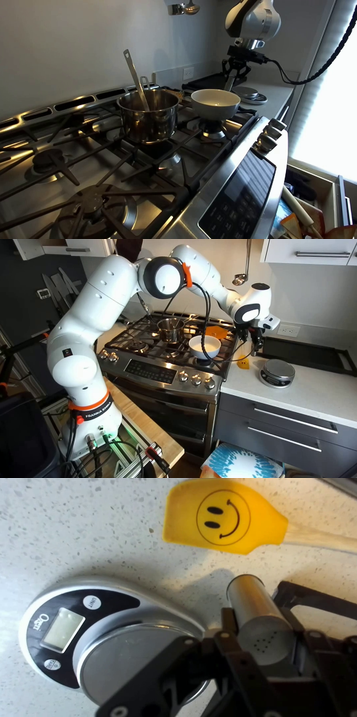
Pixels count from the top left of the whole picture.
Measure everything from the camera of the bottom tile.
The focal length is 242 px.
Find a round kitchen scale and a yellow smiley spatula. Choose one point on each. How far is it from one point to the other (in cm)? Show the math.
Round kitchen scale: pixel (93, 601), depth ≈ 22.6 cm
Yellow smiley spatula: pixel (224, 517), depth ≈ 21.8 cm
Offset in the image plane ≈ 14.3 cm
Depth offset = 22.6 - 21.8 = 0.8 cm
Distance = √(offset in the image plane² + depth offset²) = √(14.3² + 0.8²) = 14.3 cm
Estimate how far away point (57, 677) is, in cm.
26.4
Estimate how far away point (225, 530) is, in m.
0.22
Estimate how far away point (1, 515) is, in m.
0.20
